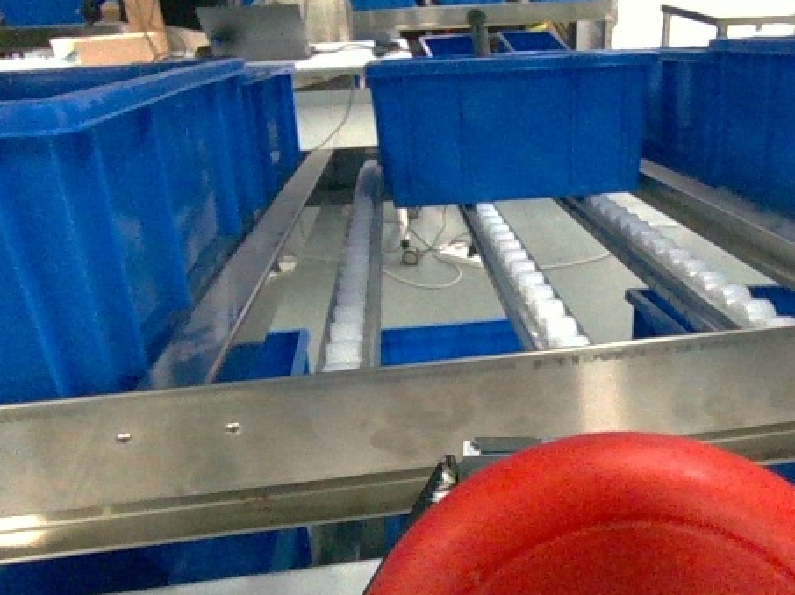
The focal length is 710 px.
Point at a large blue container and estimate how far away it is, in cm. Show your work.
Position in the image: (532, 151)
Opposite edges: (379, 135), (642, 118)
Size in pixels = sqrt((642 - 379)**2 + (135 - 118)**2) = 264 px
Physical size ~ 32.2 cm
Depth = focal length * physical size / size in pixels = 710 * 32.2 / 264 = 86.6 cm
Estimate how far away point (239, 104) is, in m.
0.722
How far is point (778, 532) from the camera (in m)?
0.062
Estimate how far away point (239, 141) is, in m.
0.727
